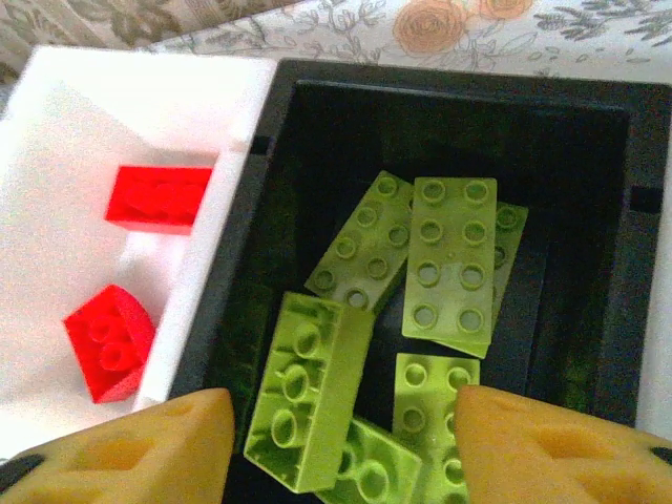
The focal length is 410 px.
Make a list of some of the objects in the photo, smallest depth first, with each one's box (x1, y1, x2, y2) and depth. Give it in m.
black plastic bin: [171, 60, 671, 503], 0.129 m
green toy brick: [205, 282, 275, 454], 0.136 m
green toy brick: [244, 293, 375, 494], 0.139 m
green toy brick: [317, 418, 422, 504], 0.144 m
green toy brick: [402, 177, 497, 344], 0.149 m
green toy brick: [393, 354, 480, 504], 0.156 m
green toy brick: [445, 202, 528, 358], 0.164 m
green toy brick: [304, 171, 414, 313], 0.175 m
white plastic bin: [0, 48, 275, 458], 0.191 m
red toy brick: [63, 285, 155, 403], 0.194 m
floral fabric: [3, 0, 672, 83], 0.196 m
red toy brick: [105, 166, 212, 234], 0.207 m

